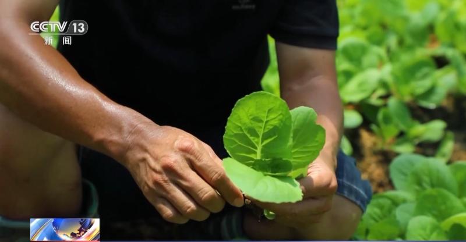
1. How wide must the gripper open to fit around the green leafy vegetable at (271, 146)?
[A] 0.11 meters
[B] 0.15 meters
[B] 0.15 meters
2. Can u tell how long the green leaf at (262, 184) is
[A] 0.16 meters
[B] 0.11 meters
[B] 0.11 meters
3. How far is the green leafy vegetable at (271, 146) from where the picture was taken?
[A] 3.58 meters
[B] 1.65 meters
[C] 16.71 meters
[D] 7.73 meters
[B] 1.65 meters
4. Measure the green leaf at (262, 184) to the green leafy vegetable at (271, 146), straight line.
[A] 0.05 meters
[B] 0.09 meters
[B] 0.09 meters
